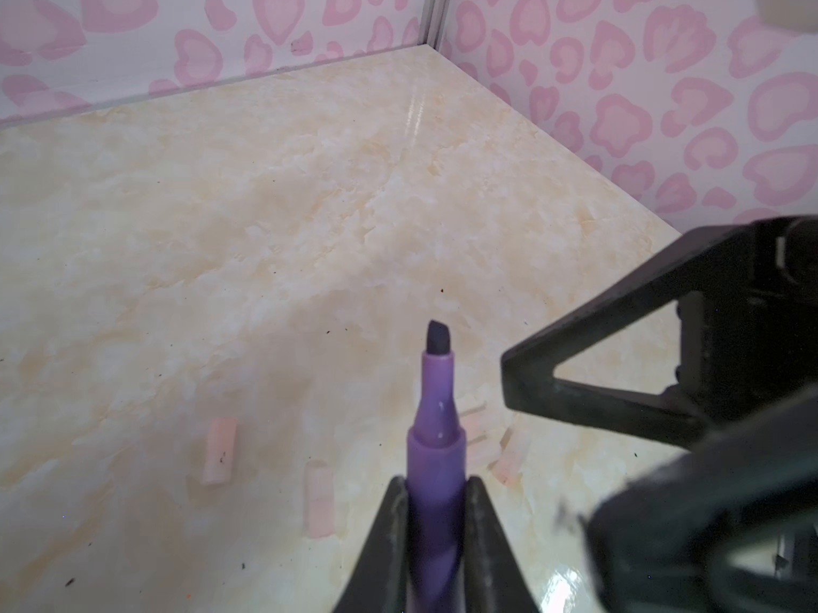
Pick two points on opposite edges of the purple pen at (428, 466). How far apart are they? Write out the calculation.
Physical size: about 1.4 cm
Edges: (407, 466), (465, 467)
Size in the image = sqrt((465 - 407)^2 + (467 - 466)^2) = 58 px
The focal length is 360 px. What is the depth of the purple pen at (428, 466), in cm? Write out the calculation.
Depth = focal length * physical size / size in the image = 360 * 1.4 / 58 = 8.7 cm
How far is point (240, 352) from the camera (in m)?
0.269
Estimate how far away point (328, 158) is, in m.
0.414
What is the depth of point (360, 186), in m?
0.401
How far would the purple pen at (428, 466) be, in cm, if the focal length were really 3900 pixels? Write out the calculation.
Depth = focal length * physical size / size in the image = 3900 * 1.4 / 58 = 94.1 cm
